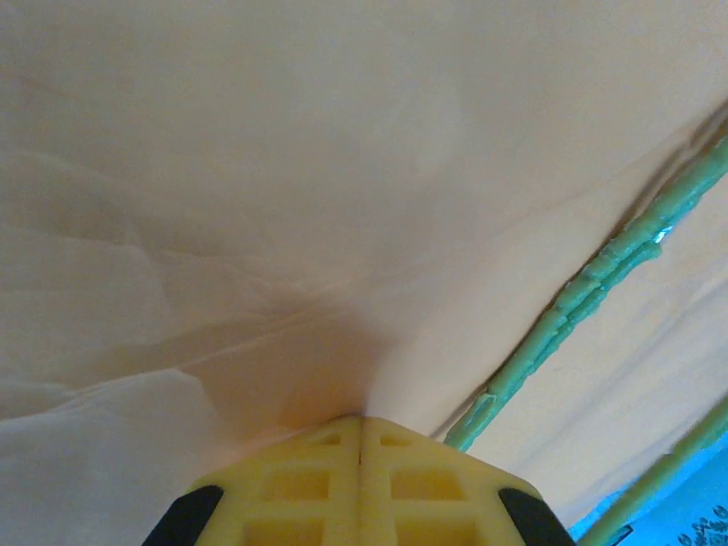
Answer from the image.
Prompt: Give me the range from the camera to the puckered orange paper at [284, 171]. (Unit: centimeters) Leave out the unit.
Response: 5.6

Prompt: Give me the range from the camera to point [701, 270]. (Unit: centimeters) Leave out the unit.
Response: 13.5

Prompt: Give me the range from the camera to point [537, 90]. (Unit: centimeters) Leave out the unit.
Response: 6.6

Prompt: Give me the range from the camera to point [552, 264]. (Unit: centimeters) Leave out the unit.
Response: 9.5

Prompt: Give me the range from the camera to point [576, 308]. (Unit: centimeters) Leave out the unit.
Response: 11.0

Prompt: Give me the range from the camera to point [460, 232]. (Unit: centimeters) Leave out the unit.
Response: 7.8

